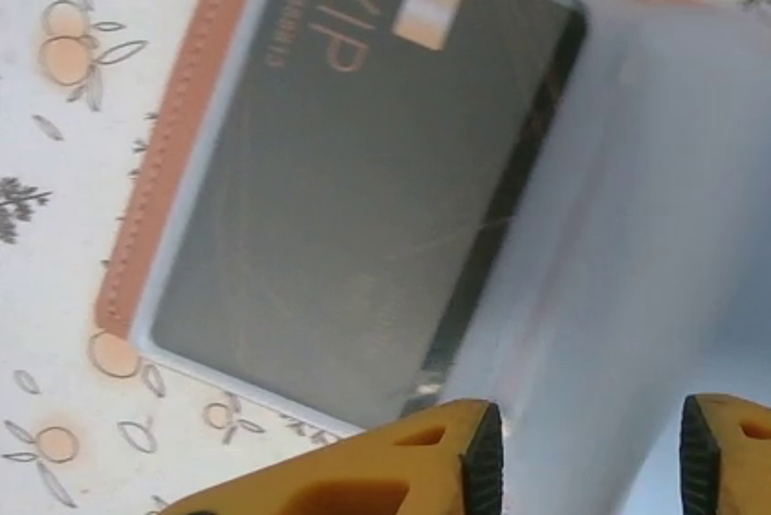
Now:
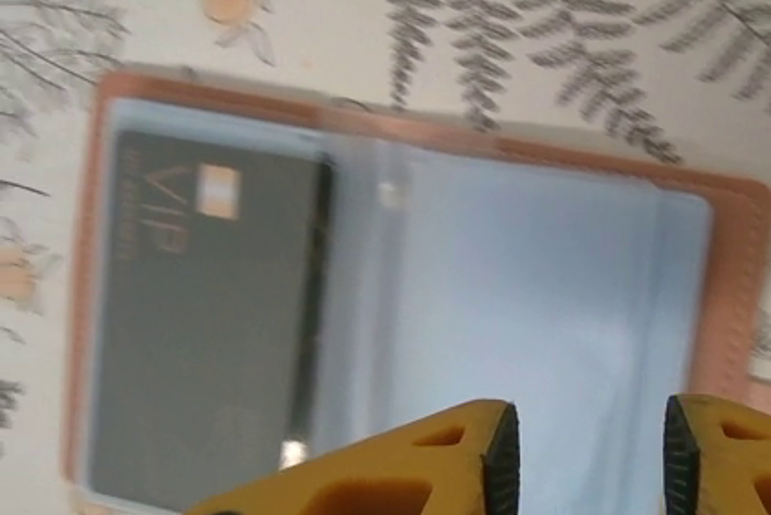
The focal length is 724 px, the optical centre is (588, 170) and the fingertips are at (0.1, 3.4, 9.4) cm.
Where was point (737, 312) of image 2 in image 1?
out of view
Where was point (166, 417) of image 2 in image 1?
[272, 273]
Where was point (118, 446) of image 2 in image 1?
[198, 295]
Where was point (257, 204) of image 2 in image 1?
[474, 40]
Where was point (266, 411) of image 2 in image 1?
[418, 293]
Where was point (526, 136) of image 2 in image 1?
out of view
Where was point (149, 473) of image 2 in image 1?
[236, 334]
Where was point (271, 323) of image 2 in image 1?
[456, 188]
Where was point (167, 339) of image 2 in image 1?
[303, 179]
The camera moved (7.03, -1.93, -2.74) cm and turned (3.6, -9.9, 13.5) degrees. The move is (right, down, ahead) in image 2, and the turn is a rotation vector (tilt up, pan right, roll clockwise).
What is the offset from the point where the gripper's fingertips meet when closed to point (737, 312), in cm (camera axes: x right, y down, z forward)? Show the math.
Match in image 1: out of view, so can't triangulate
Estimated depth ≈ 14.8 cm
Right of the camera = (x - centre x) · depth / focal length = (737 - 588) · 14.8 / 724 = 3.0 cm
Down from the camera = (y - centre y) · depth / focal length = (312 - 170) · 14.8 / 724 = 2.9 cm
Offset = (right, down, depth) - fingertips = (3.0, 2.9, 14.8) - (0.1, 3.4, 9.4) = (2.9, -0.5, 5.4) cm
Would the fingertips close on that exact spot? no
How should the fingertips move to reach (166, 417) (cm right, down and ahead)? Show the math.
Match in image 1: (272, 273)
Lens distortion: small
Without the rotation = (272, 273) rotated by (-3.6, 9.9, -13.5) degrees = (443, 367)
Disparity in x = 443 - 166 = 277 px
Pixels from centre = 443 - 588 = -145 px
Depth = (focal length · move right - pixels from centre · move ahead) / disparity = (724 · 7.03 - (-145) · (-2.74)) / 277 = (5089.72 - 397.3) / 277 = 4692.42 / 277 = 16.9 cm
Right of the camera ≈ -10.0 cm
Down from the camera ≈ 5.8 cm
Offset = (right, down, depth) - fingertips = (-10.0, 5.8, 16.9) - (0.1, 3.4, 9.4) = (-10.1, 2.4, 7.5) cm
Would the fingertips close on that exact spot? no
